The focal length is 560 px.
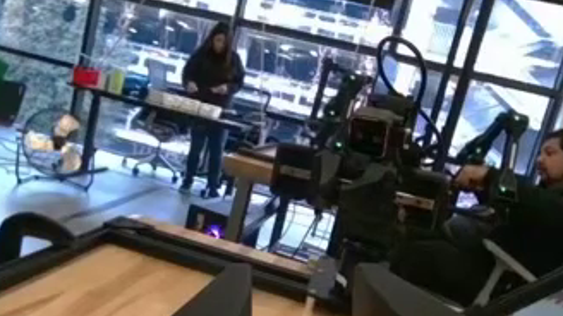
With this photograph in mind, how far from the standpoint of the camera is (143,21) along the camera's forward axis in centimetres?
500.1

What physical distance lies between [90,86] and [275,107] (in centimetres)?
152.4

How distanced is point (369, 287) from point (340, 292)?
0.67m

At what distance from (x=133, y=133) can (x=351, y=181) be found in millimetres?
4455

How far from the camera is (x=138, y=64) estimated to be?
5015 millimetres

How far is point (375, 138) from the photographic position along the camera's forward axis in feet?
2.00

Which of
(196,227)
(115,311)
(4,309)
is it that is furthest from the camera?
(196,227)

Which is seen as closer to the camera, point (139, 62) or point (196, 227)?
point (196, 227)

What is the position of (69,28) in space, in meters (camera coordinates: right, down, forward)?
(-1.937, -1.178, 5.060)

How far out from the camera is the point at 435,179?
1.918 ft

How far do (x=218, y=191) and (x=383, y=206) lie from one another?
4.07 m

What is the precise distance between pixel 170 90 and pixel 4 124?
1.55 m

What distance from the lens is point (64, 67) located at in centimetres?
500.0

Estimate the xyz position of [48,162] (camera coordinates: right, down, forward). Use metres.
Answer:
(-1.864, 0.035, 4.370)

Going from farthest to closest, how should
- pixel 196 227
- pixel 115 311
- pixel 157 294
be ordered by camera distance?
pixel 196 227 → pixel 157 294 → pixel 115 311

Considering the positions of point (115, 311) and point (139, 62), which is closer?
point (115, 311)

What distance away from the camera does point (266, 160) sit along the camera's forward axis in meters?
2.19

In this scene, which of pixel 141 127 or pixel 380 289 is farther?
pixel 141 127

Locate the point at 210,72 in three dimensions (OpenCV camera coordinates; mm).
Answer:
(-568, -666, 4431)

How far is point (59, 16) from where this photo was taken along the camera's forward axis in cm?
507.3

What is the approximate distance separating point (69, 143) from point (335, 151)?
13.901 ft

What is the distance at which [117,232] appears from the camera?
803 millimetres

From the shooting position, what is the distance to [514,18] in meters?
4.74
